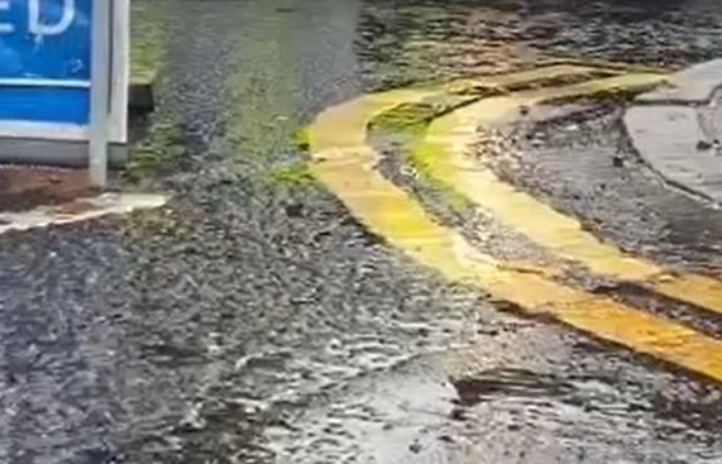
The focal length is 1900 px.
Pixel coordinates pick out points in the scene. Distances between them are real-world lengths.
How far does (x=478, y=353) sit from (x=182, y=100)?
286cm

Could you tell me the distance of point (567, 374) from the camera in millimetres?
3330

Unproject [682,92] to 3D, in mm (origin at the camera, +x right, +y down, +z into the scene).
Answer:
(1093, -476, 6549)

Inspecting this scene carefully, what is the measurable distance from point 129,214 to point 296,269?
0.63m

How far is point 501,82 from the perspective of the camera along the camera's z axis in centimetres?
669

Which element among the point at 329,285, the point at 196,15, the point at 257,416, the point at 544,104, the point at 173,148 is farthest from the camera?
the point at 196,15

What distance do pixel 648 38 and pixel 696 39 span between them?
21cm

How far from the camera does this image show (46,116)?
15.3 ft

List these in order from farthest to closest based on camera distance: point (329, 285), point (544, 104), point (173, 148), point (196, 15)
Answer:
point (196, 15) > point (544, 104) > point (173, 148) > point (329, 285)

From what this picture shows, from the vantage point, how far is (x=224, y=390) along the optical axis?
320cm

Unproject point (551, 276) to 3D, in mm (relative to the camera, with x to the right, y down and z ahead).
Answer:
(397, 91, 4022)

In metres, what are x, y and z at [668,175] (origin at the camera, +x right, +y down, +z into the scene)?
(0.82, -0.15, 5.12)

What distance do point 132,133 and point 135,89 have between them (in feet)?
0.96

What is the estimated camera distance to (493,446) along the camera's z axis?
117 inches

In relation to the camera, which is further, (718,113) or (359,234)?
(718,113)

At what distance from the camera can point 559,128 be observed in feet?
19.2

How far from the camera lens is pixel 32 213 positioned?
4469 millimetres

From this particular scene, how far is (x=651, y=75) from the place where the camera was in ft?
23.3

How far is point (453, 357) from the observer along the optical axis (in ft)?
11.2

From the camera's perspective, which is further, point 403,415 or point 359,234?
point 359,234

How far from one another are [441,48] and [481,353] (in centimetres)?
423

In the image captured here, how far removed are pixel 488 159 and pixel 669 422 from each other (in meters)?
2.23
